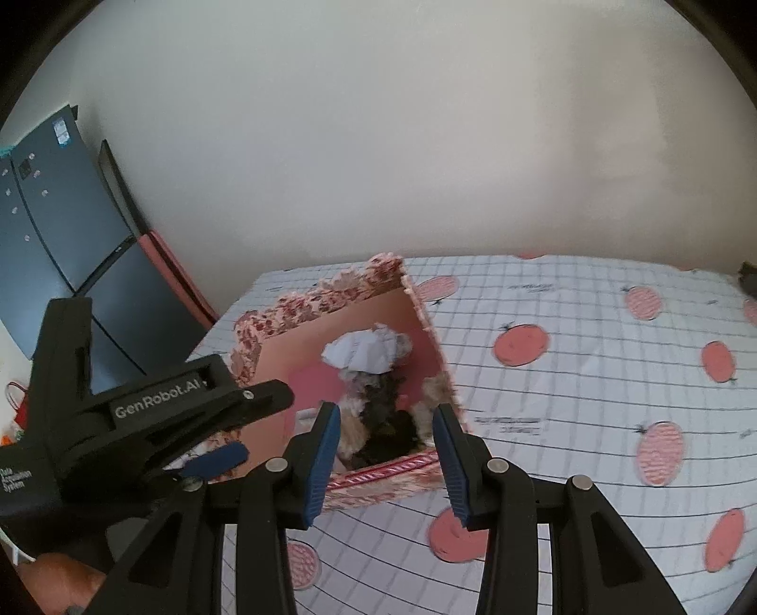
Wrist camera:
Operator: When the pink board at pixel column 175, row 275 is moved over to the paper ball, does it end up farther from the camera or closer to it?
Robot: closer
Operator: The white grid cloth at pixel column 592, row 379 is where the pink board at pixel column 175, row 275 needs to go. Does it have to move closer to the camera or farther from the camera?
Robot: closer
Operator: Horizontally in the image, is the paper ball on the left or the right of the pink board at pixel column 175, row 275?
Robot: right
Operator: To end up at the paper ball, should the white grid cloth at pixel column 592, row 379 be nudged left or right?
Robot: left
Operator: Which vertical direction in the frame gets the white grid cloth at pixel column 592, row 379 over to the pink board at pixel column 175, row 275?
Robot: up
